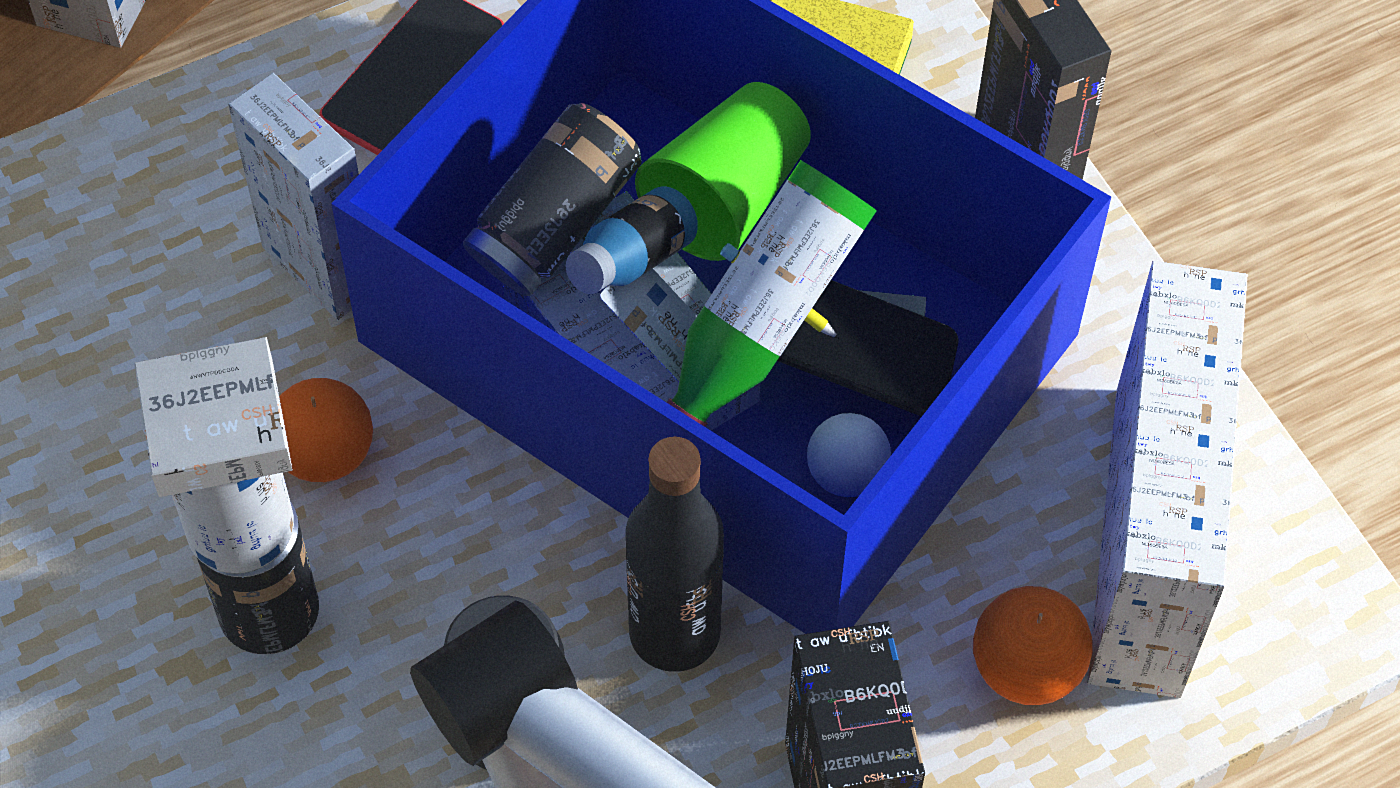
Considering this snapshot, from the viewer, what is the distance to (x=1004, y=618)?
1711 mm

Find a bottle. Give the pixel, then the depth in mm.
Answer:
(674, 563), 1636 mm

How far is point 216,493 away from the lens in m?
1.566

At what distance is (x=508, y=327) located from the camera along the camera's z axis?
1.710 meters

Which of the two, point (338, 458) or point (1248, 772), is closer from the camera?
point (338, 458)

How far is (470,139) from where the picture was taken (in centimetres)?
184.5

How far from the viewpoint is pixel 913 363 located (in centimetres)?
182.4

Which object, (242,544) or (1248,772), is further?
(1248,772)

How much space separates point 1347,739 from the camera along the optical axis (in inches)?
95.28

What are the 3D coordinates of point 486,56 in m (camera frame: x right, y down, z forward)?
(-0.141, -0.223, 1.799)

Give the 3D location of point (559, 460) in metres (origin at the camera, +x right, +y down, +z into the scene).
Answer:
(-0.094, 0.044, 1.819)

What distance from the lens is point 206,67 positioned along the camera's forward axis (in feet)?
6.574

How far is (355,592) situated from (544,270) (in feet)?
0.806

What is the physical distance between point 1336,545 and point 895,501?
329 millimetres

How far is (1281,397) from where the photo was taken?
8.520 ft

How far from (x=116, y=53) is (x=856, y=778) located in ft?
4.996

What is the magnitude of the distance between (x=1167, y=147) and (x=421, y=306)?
46.68 inches

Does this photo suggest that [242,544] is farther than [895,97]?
No
